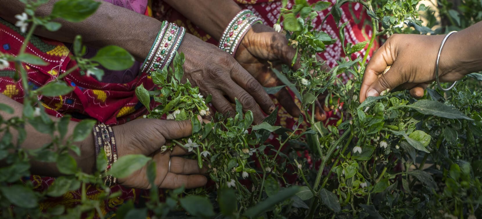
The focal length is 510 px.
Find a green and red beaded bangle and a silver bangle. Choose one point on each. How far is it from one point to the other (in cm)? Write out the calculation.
Green and red beaded bangle: at (164, 48), depth ≈ 61.2 cm
Silver bangle: at (438, 64), depth ≈ 53.2 cm
Difference across the image ≈ 29.9 cm
Depth difference = 61.2 - 53.2 = 8.0 cm
Total distance = √(difference across the image² + depth difference²) = √(29.9² + 8.0²) = 31.0 cm
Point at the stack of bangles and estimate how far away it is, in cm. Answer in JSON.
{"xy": [107, 148], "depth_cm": 50.7}
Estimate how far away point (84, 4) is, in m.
0.341
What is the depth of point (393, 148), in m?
0.523
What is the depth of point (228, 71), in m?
0.625
